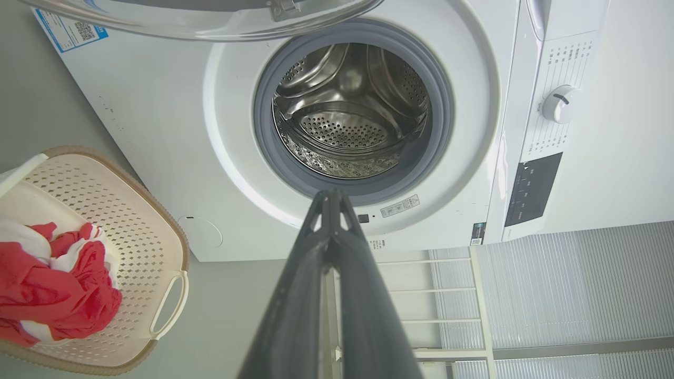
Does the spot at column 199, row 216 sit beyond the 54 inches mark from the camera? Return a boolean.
false
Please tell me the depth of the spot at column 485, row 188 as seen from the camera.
19.3 inches
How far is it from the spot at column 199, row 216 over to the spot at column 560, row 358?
86.9 inches
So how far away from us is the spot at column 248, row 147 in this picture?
19.8 inches
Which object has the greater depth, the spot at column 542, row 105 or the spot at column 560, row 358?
the spot at column 560, row 358
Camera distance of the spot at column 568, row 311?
60.6 inches
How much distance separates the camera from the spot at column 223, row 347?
31.4 inches
